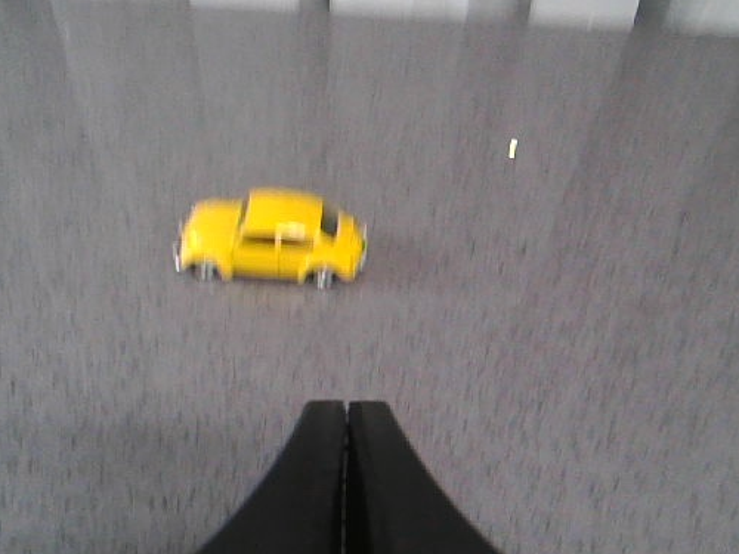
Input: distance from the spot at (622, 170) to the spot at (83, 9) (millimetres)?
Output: ~469 mm
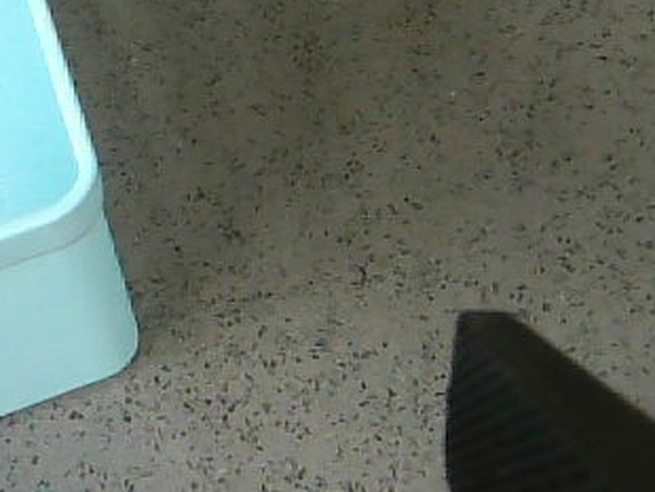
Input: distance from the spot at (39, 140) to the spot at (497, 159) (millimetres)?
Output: ~166 mm
